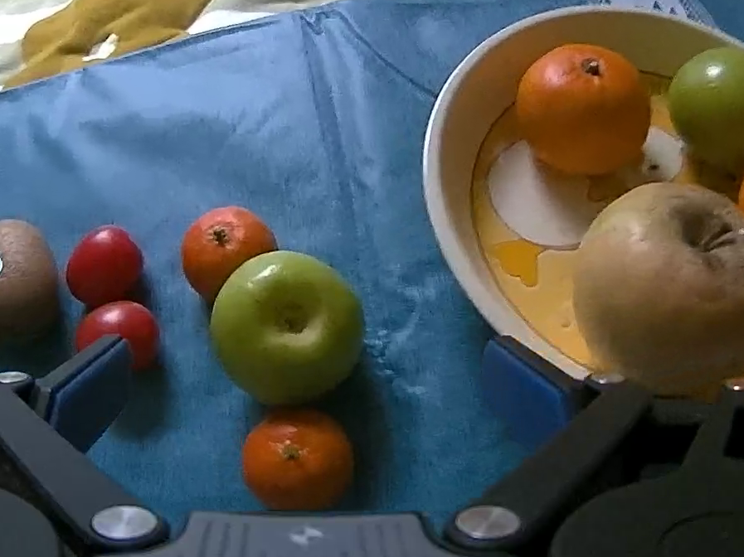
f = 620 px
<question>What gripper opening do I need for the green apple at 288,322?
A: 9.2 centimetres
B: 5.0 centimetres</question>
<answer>B: 5.0 centimetres</answer>
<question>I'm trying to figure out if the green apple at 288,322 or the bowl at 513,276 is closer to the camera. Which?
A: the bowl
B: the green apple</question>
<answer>B: the green apple</answer>
